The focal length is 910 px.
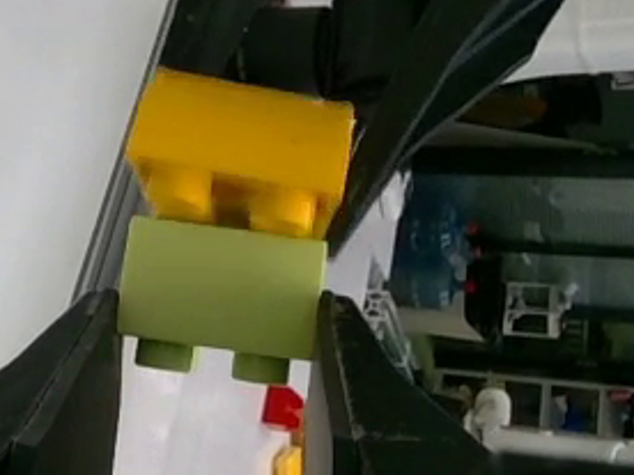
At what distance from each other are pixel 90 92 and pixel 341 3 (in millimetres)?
198

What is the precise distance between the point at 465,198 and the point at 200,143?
4.805 meters

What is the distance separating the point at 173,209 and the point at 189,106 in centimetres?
1.6

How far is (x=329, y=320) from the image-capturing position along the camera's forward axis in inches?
5.20

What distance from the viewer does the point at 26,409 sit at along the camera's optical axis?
91 mm

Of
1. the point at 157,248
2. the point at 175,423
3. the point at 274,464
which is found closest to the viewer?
the point at 274,464

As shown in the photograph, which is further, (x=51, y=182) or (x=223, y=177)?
(x=51, y=182)

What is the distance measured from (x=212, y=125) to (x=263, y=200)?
13mm

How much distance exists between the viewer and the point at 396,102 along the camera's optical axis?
0.164 metres

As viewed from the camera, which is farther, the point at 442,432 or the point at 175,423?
the point at 175,423

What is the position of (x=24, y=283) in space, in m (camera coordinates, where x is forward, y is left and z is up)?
(0.397, 0.132, -0.021)

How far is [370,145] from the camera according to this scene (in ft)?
0.545

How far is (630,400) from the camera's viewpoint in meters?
5.161

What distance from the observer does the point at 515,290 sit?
16.925 feet

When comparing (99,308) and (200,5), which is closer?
(99,308)

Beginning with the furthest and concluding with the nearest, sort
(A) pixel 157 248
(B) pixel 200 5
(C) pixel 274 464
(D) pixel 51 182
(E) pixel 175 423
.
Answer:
(D) pixel 51 182 → (B) pixel 200 5 → (A) pixel 157 248 → (E) pixel 175 423 → (C) pixel 274 464

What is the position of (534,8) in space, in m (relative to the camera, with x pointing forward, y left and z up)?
(0.201, -0.047, 0.050)

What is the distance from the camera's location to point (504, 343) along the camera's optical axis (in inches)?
207.66

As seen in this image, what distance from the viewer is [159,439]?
0.312 feet

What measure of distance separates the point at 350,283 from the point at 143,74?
0.492 meters

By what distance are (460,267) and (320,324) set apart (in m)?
4.365

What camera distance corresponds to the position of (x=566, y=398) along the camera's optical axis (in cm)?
519.6

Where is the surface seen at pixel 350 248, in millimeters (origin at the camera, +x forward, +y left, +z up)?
(940, -33, -12)
